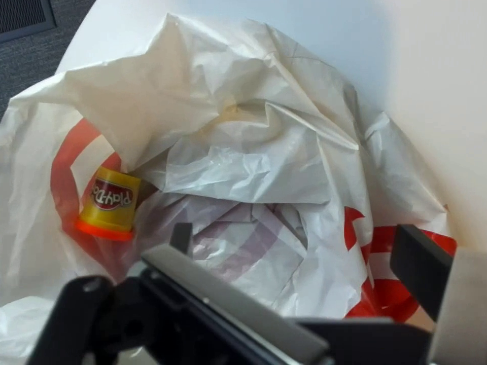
* **the yellow play-doh tub breadth:** 4 cm
* **larger camera distance the crumpled white bag or the yellow play-doh tub:** the yellow play-doh tub
